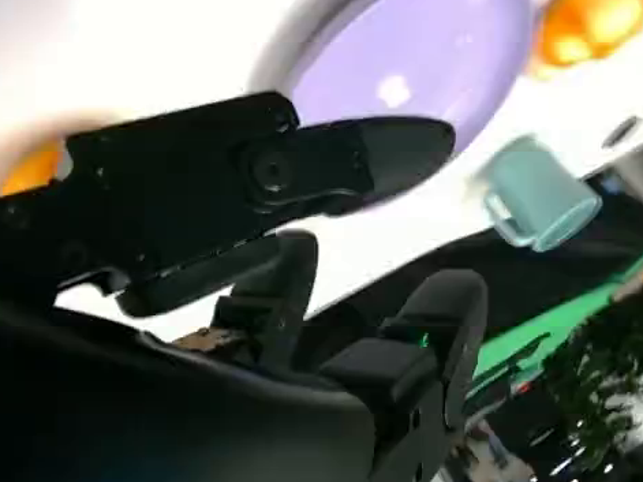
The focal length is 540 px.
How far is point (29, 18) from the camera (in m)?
0.198
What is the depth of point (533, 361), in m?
1.464
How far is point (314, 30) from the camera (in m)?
0.277
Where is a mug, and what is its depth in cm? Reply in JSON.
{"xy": [538, 206], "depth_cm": 51.6}
